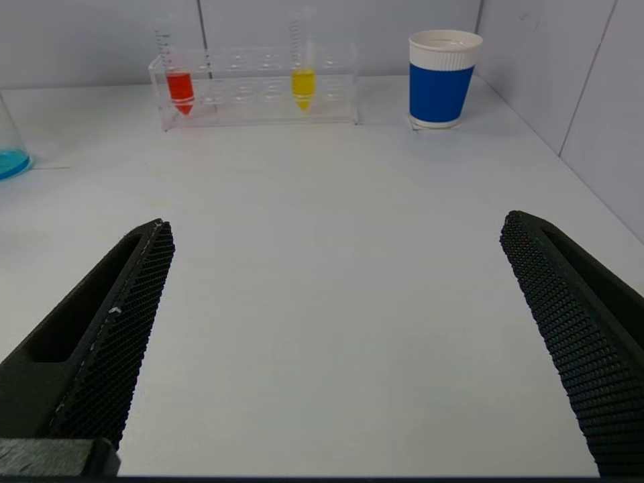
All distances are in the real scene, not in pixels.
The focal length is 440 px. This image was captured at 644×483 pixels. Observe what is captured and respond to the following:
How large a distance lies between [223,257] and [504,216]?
0.24 m

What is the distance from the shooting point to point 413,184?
0.42 metres

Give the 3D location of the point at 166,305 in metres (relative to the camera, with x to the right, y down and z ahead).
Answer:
(-0.107, 0.044, 0.295)

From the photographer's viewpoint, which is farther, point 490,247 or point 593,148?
point 593,148

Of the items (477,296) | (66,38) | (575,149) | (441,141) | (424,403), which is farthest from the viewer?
(66,38)

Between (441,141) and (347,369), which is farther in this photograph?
(441,141)

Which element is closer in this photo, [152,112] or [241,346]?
[241,346]

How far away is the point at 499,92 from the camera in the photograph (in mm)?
592

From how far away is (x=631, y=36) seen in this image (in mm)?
349

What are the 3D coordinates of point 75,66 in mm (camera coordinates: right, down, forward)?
(-375, -267, 648)

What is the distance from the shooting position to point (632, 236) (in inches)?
13.81

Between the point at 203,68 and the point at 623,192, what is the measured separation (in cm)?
56.2

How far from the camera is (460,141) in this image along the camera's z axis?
1.595ft

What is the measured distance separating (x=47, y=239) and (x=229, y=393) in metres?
0.23

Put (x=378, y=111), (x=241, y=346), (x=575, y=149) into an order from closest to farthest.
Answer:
1. (x=241, y=346)
2. (x=575, y=149)
3. (x=378, y=111)

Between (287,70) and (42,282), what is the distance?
18.97 inches

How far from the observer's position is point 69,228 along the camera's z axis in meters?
0.37

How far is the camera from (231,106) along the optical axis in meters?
0.57

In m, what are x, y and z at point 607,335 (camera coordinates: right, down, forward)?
(0.053, 0.017, 0.082)

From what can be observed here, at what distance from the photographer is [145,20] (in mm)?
617

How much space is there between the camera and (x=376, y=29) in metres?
0.64

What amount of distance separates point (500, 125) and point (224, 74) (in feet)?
1.32

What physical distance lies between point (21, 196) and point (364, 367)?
372 millimetres
